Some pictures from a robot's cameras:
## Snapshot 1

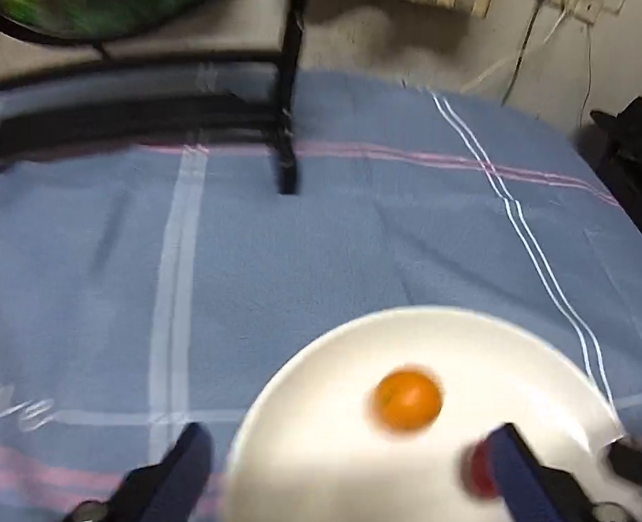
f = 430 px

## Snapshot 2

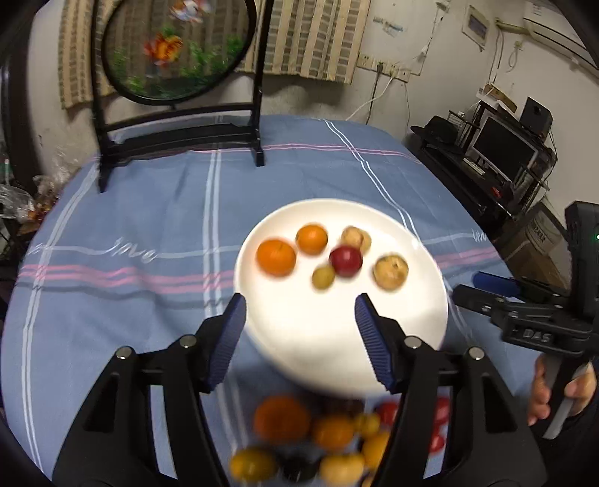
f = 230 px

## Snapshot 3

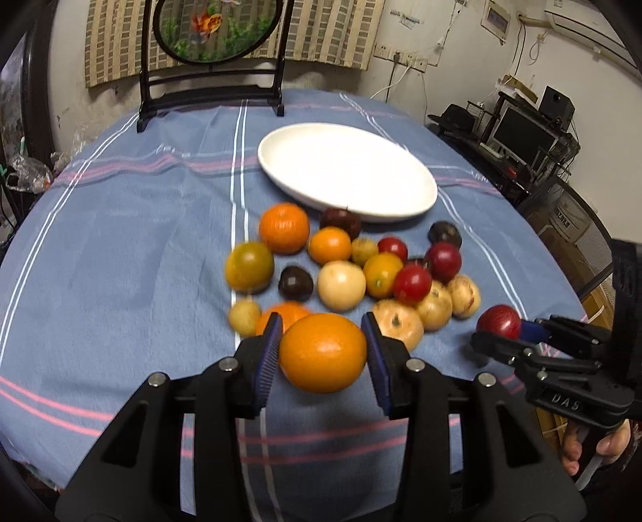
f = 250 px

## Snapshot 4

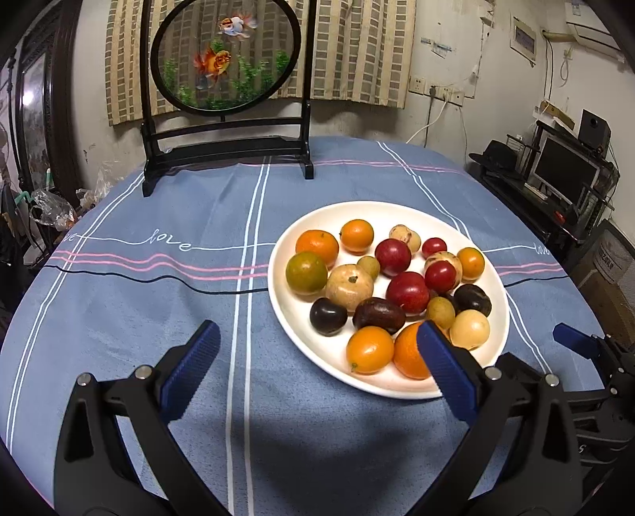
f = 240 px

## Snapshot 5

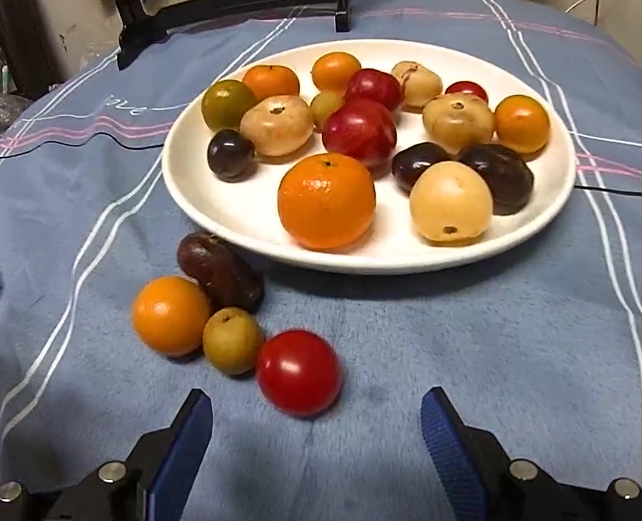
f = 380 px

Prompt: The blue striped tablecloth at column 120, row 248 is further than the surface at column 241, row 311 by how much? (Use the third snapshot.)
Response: 2.9 centimetres.

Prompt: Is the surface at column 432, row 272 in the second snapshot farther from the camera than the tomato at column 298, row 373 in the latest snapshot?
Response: Yes.

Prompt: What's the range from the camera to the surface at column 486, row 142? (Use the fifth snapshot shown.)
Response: 20.7 centimetres.

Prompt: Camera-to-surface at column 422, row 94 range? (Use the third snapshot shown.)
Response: 114.7 centimetres.

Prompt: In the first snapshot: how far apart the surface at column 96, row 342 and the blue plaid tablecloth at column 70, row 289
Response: 5.1 centimetres.

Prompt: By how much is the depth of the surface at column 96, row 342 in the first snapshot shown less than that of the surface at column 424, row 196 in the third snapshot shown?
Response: 7.1 centimetres.

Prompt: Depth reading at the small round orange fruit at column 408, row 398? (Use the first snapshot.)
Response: 20.7 centimetres.

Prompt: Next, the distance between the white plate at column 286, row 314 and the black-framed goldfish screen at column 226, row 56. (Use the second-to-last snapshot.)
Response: 47.0 centimetres.

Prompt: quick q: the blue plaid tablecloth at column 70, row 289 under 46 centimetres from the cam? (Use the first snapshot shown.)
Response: Yes.

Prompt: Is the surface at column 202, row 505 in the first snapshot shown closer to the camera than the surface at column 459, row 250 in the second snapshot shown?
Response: Yes.

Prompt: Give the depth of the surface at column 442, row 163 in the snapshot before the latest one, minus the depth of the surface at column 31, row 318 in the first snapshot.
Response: 30.3 centimetres.

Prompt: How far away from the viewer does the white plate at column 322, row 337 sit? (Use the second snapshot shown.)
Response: 22.0 centimetres.

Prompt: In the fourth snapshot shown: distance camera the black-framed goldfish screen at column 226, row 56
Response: 32.9 centimetres.

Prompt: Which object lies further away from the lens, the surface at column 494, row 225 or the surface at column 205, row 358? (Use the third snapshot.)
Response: The surface at column 494, row 225.

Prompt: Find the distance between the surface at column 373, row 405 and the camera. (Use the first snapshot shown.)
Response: 23.3 centimetres.

